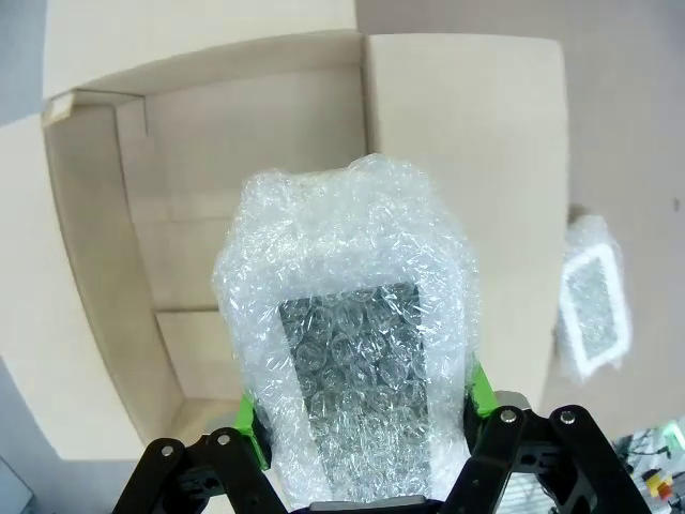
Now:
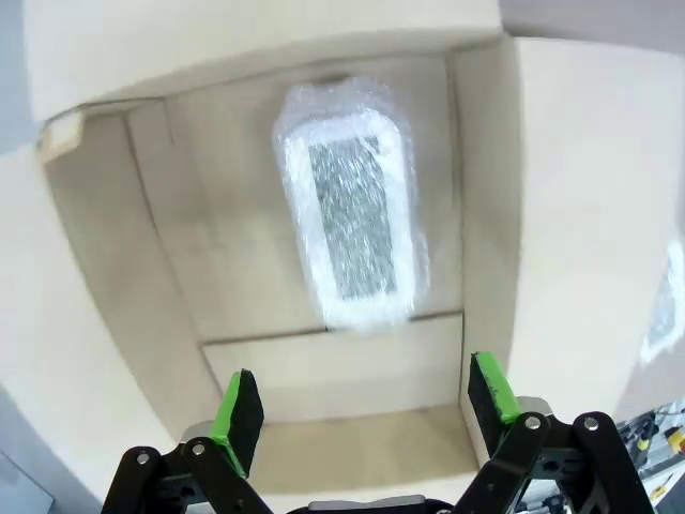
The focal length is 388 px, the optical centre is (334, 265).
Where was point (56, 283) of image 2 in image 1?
[38, 222]
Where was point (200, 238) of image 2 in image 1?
[161, 214]
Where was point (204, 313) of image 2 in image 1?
[159, 281]
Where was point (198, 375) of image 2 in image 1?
[148, 336]
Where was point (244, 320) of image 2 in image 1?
[191, 291]
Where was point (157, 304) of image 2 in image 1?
[118, 263]
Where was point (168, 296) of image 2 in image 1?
[130, 260]
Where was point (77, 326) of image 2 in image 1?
[48, 260]
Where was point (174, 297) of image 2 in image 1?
[136, 263]
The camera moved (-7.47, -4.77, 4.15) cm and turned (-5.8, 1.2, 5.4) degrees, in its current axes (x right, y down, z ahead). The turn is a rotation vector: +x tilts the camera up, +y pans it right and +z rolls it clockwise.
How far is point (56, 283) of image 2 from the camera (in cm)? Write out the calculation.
Match in image 1: (38, 222)
Lens distortion: too large to triangulate
Estimated depth ≈ 19.9 cm
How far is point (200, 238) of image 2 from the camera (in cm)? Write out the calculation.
Match in image 1: (161, 214)
Lens distortion: too large to triangulate
Estimated depth ≈ 30.9 cm
